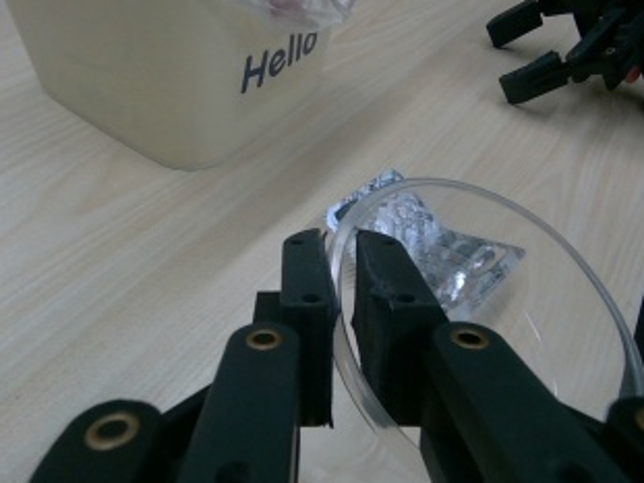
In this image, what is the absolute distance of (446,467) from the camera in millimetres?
68

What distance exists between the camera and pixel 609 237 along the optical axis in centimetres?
26.0

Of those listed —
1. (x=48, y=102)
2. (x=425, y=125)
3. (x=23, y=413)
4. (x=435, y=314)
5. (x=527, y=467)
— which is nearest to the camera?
(x=527, y=467)

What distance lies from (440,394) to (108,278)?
0.163 metres

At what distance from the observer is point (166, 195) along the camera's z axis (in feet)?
0.745

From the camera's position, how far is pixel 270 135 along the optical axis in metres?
0.271

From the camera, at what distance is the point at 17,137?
236 mm

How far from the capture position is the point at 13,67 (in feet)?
0.905

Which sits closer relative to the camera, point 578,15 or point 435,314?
point 435,314

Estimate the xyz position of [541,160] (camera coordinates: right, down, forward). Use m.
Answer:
(0.143, -0.053, 0.298)

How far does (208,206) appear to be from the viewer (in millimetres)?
227

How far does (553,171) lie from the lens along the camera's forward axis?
29.3 centimetres

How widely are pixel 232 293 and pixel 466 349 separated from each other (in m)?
0.142

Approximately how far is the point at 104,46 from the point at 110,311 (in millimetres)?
121

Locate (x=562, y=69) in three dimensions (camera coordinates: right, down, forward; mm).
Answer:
(161, -116, 306)

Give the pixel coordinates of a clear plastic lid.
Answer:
[487, 301]

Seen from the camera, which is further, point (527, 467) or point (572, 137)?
point (572, 137)

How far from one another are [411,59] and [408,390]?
0.333m
